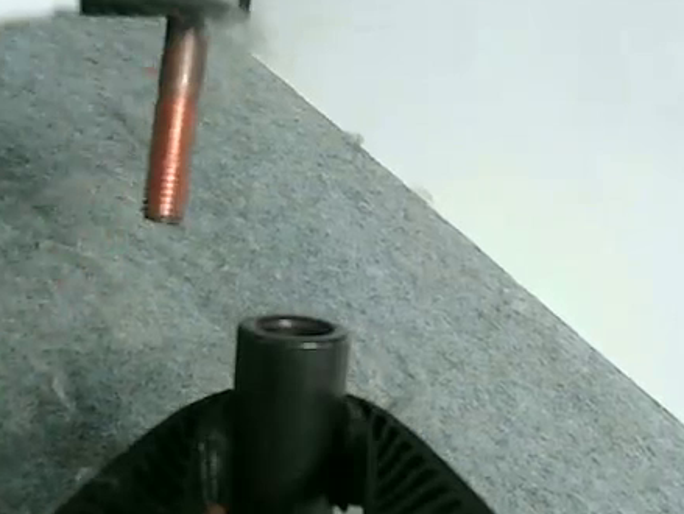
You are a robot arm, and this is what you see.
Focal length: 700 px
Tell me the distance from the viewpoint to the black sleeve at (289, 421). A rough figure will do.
Approx. 0.12 metres.
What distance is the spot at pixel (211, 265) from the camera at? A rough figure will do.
Approx. 0.32 metres.
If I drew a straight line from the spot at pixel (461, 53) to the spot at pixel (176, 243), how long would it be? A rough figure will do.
Approx. 0.24 metres.
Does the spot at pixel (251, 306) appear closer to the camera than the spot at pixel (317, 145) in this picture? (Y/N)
Y.
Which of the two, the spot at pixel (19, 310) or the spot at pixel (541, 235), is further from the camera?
The spot at pixel (541, 235).
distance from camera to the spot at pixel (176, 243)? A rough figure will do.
Approx. 0.32 metres.
